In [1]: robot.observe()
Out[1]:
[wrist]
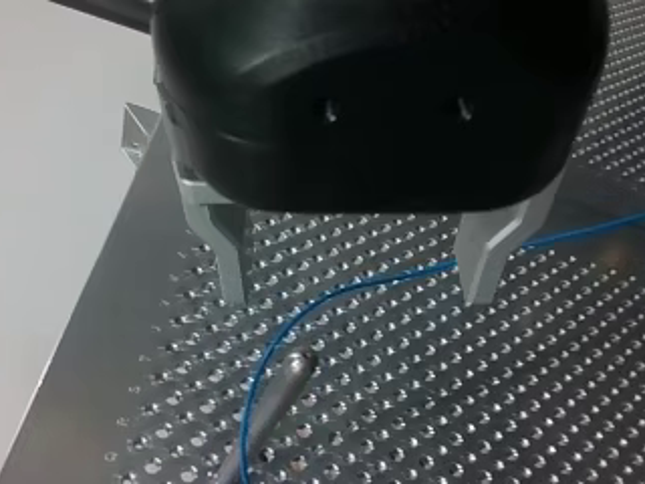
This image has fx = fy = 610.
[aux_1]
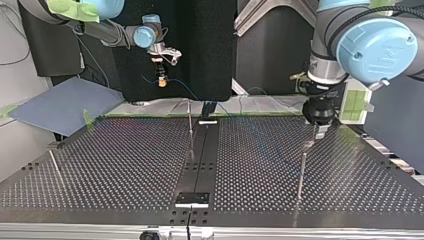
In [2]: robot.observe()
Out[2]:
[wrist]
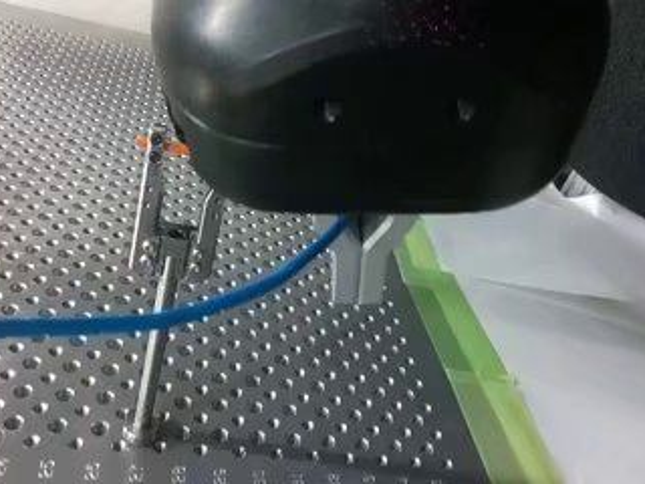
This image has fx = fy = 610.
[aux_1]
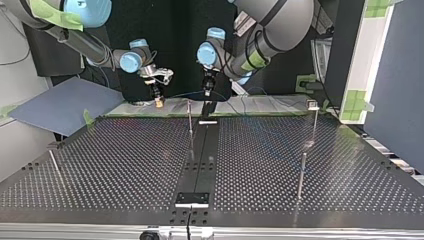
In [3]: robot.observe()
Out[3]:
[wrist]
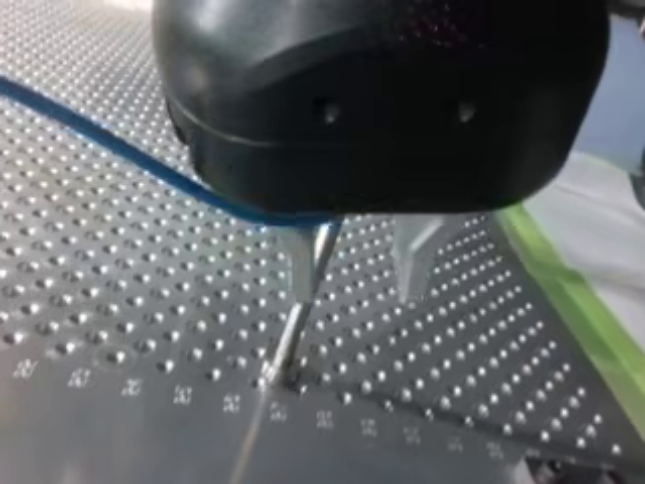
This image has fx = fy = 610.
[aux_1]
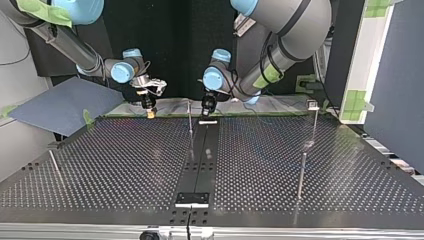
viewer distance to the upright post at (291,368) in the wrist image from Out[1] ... 21.7 cm.
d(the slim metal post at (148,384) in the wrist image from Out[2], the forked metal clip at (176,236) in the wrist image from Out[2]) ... 8.3 cm.
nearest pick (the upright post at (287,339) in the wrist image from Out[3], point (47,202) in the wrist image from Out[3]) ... The upright post at (287,339) in the wrist image from Out[3].
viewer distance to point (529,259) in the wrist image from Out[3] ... 47.6 cm.
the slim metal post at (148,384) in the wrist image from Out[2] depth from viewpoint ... 28.6 cm.
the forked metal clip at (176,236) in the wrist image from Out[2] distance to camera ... 24.7 cm.
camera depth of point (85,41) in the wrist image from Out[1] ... 50.8 cm.
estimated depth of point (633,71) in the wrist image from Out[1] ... 77.1 cm.
